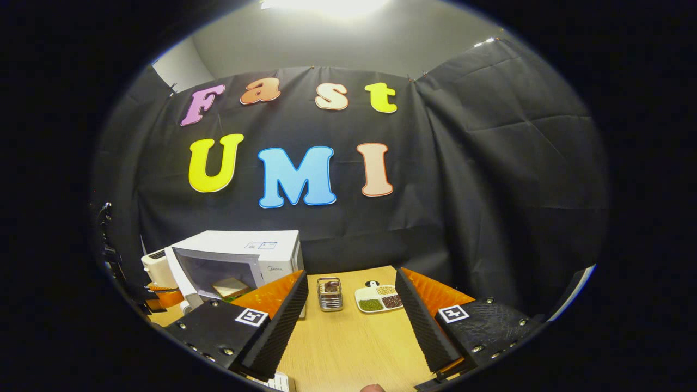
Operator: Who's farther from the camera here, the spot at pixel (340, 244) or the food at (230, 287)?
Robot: spot at pixel (340, 244)
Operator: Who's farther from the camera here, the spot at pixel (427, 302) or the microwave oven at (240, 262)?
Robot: microwave oven at (240, 262)
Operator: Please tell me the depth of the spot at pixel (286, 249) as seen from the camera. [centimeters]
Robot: 42.5
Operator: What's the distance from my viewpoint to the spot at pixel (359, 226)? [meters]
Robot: 0.806
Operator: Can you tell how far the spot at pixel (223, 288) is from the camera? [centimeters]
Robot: 36.9
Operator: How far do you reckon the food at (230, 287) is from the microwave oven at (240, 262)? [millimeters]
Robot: 155
